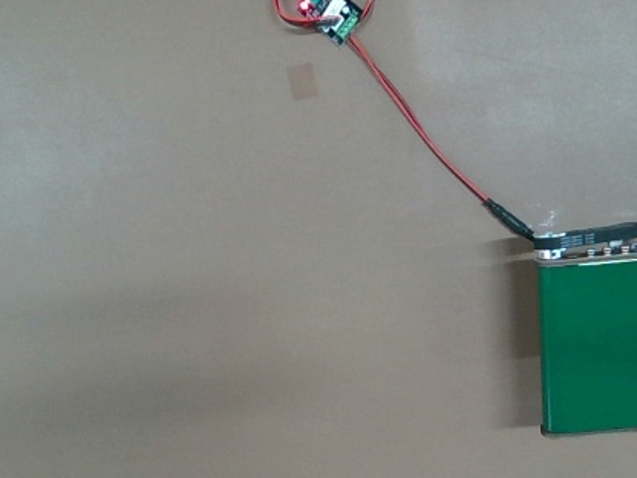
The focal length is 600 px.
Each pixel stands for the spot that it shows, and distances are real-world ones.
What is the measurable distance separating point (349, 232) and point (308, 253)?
4.4 centimetres

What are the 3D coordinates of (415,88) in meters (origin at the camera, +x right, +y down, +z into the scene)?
(0.088, -0.135, 0.545)

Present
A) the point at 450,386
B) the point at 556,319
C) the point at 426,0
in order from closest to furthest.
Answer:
the point at 556,319
the point at 426,0
the point at 450,386

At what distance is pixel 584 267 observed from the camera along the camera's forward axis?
0.48 meters

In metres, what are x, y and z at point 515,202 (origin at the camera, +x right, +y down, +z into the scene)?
(0.183, -0.033, 0.550)

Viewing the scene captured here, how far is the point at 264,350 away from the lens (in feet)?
1.90

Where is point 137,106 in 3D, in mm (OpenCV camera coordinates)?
(-166, -120, 560)

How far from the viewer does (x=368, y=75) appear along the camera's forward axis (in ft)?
1.79

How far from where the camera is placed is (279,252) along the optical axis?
56.7cm

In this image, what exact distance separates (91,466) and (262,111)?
399mm

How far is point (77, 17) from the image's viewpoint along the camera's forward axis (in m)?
0.55

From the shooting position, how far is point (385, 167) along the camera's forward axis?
1.817ft

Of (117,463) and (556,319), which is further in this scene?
(117,463)

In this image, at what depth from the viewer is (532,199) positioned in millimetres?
549

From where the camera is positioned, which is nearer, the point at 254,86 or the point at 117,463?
the point at 254,86

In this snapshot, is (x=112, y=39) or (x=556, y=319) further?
(x=112, y=39)

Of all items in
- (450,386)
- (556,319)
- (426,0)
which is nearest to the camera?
(556,319)

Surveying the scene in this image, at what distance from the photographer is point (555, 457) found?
573mm

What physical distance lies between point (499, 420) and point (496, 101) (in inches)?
12.04

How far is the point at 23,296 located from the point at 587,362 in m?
0.53

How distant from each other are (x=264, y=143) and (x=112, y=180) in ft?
0.48

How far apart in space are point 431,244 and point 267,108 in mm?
196

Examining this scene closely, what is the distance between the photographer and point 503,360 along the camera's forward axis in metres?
0.57
